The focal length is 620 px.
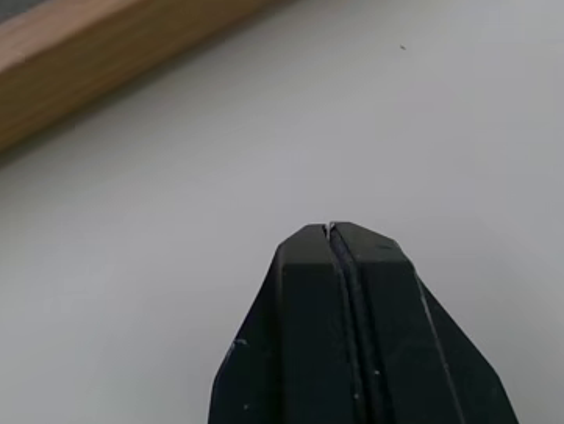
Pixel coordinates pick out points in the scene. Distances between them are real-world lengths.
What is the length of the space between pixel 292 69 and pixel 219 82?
0.02m

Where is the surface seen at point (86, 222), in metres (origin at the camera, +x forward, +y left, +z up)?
(0.120, 0.038, -0.002)

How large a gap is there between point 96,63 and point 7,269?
0.141 ft

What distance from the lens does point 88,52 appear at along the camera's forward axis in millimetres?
115

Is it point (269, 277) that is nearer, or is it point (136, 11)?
point (269, 277)

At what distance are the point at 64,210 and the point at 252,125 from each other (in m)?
0.04

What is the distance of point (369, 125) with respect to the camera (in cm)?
13.1

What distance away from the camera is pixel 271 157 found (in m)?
0.13

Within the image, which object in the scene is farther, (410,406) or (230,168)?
(230,168)

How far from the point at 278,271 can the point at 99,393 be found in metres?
0.05

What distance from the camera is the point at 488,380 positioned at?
0.217ft

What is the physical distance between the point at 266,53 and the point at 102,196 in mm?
48

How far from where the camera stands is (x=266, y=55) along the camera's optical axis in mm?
136

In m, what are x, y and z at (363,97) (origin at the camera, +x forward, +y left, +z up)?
(0.134, -0.018, 0.025)

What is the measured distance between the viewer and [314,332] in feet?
0.22

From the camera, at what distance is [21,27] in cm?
10.8

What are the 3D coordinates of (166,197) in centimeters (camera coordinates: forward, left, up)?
(12.3, 2.3, 0.3)

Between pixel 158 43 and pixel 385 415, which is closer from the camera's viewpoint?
pixel 385 415

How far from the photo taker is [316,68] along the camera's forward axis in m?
0.14

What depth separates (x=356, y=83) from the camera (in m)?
0.14

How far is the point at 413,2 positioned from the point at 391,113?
31 millimetres
